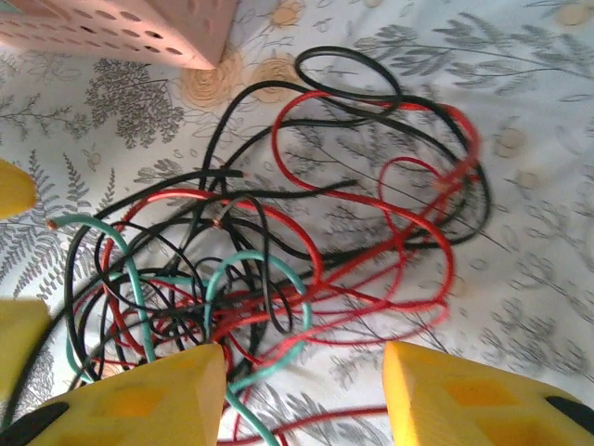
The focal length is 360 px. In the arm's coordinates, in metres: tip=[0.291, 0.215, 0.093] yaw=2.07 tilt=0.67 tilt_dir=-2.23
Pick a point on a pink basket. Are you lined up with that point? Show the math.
Pink basket: at (180, 32)
Where the gripper would land, going straight down: (354, 326)
Error right in the picture ≈ -0.070 m
Error up in the picture ≈ 0.137 m
Picture right, in the arm's axes = (cos(yaw), sin(yaw)) = (cos(2.07), sin(2.07)) = (-0.479, 0.878)
Picture up, in the arm's axes = (-sin(yaw), cos(yaw)) = (-0.878, -0.479)
Move = error right · picture right + error up · picture up = -0.070 · (-0.479, 0.878) + 0.137 · (-0.878, -0.479) = (-0.087, -0.127) m
Target = tip + move = (0.291, 0.215) + (-0.087, -0.127) = (0.204, 0.088) m
Length of the move = √((-0.087)² + (-0.127)²) = 0.154 m
Lined up (within 0.02 m)? 0.154 ≥ 0.02, so no
